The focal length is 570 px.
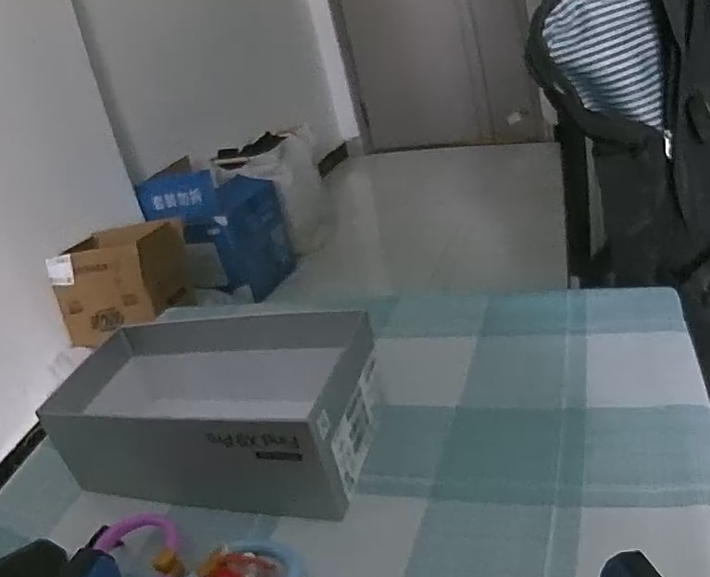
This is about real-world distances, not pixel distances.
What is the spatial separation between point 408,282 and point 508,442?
45.00 inches

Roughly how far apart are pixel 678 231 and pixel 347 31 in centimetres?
234.5

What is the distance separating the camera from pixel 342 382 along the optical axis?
0.273 meters

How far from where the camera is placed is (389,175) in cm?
230.3

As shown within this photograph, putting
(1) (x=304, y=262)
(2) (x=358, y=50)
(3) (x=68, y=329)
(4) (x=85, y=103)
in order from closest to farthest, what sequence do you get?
(3) (x=68, y=329) < (4) (x=85, y=103) < (1) (x=304, y=262) < (2) (x=358, y=50)

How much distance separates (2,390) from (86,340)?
21.8cm

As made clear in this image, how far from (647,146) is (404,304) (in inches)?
9.47

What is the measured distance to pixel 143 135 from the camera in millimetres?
1479

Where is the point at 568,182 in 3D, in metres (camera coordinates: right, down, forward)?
(0.400, -0.211, 1.022)

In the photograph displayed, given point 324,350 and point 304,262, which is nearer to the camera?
point 324,350

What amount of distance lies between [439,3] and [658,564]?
2.482 metres

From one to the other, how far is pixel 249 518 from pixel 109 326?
3.140ft

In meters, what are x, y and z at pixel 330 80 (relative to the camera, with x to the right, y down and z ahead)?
(-0.112, -0.978, 2.547)

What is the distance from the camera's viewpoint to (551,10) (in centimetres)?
40.1

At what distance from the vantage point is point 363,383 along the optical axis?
0.300 meters

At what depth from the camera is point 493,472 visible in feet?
0.866

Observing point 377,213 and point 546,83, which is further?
point 377,213

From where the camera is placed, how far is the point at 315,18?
2.406 m

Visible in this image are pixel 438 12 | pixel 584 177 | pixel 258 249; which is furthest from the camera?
pixel 438 12

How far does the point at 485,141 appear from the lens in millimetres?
2488

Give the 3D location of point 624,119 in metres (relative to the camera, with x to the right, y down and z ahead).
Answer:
(0.211, -0.142, 0.409)

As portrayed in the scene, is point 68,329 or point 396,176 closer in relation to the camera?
point 68,329

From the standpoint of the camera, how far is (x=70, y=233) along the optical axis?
1.215 meters
